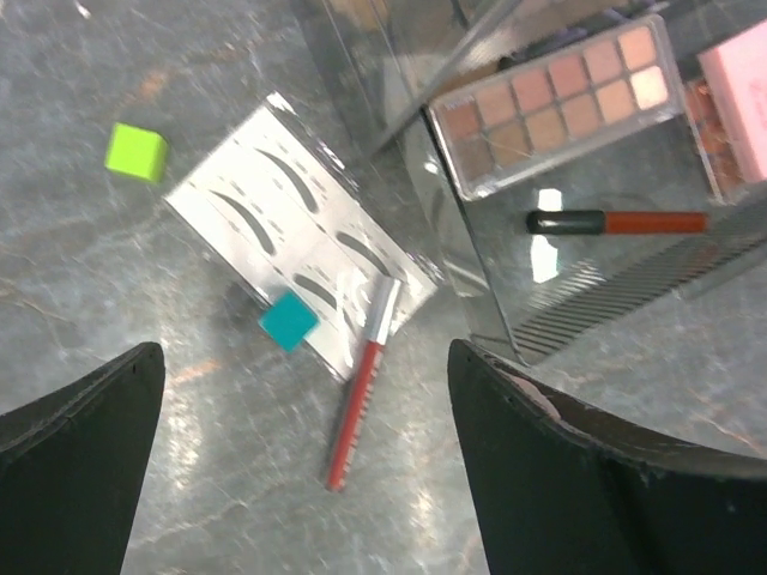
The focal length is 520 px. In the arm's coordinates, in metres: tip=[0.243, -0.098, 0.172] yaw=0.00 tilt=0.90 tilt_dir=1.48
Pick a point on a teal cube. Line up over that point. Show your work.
Teal cube: at (288, 321)
Spot straight below the gripper: (275, 326)
Offset right in the image ≈ 0.007 m
Offset up in the image ≈ 0.003 m
Image right, in the arm's axes = (cos(yaw), sin(yaw)) = (cos(0.00), sin(0.00)) = (1.000, 0.000)
Image up, in the arm's axes = (-sin(yaw), cos(yaw)) = (0.000, 1.000)
Move = offset right × image right + offset up × image up = 0.007 × (1.000, 0.000) + 0.003 × (0.000, 1.000) = (0.007, 0.003) m
Target = tip + move = (0.243, -0.098) + (0.007, 0.003) = (0.250, -0.095) m
Distance to move = √(0.007² + 0.003²) = 0.008 m
Lined up before the move (within 0.02 m)? 0.008 < 0.02, so yes
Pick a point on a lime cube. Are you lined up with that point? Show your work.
Lime cube: at (136, 153)
Spot straight below the gripper: (275, 326)
Offset right in the image ≈ -0.074 m
Offset up in the image ≈ 0.093 m
Image right, in the arm's axes = (cos(yaw), sin(yaw)) = (cos(0.00), sin(0.00)) = (1.000, 0.000)
Image up, in the arm's axes = (-sin(yaw), cos(yaw)) = (0.000, 1.000)
Move = offset right × image right + offset up × image up = -0.074 × (1.000, 0.000) + 0.093 × (0.000, 1.000) = (-0.074, 0.093) m
Target = tip + move = (0.243, -0.098) + (-0.074, 0.093) = (0.169, -0.005) m
Distance to move = √((-0.074)² + 0.093²) = 0.119 m
Lined up (within 0.02 m)? 0.119 ≥ 0.02, so no
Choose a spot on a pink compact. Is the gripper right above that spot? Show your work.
Pink compact: at (765, 90)
Spot straight below the gripper: (275, 326)
Offset right in the image ≈ 0.243 m
Offset up in the image ≈ 0.119 m
Image right, in the arm's axes = (cos(yaw), sin(yaw)) = (cos(0.00), sin(0.00)) = (1.000, 0.000)
Image up, in the arm's axes = (-sin(yaw), cos(yaw)) = (0.000, 1.000)
Move = offset right × image right + offset up × image up = 0.243 × (1.000, 0.000) + 0.119 × (0.000, 1.000) = (0.243, 0.119) m
Target = tip + move = (0.243, -0.098) + (0.243, 0.119) = (0.486, 0.021) m
Distance to move = √(0.243² + 0.119²) = 0.271 m
Lined up (within 0.02 m)? 0.271 ≥ 0.02, so no
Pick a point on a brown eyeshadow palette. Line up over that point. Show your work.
Brown eyeshadow palette: at (556, 107)
Spot straight below the gripper: (275, 326)
Offset right in the image ≈ 0.141 m
Offset up in the image ≈ 0.112 m
Image right, in the arm's axes = (cos(yaw), sin(yaw)) = (cos(0.00), sin(0.00)) = (1.000, 0.000)
Image up, in the arm's axes = (-sin(yaw), cos(yaw)) = (0.000, 1.000)
Move = offset right × image right + offset up × image up = 0.141 × (1.000, 0.000) + 0.112 × (0.000, 1.000) = (0.141, 0.112) m
Target = tip + move = (0.243, -0.098) + (0.141, 0.112) = (0.384, 0.014) m
Distance to move = √(0.141² + 0.112²) = 0.180 m
Lined up before the move (within 0.02 m)? 0.180 ≥ 0.02, so no
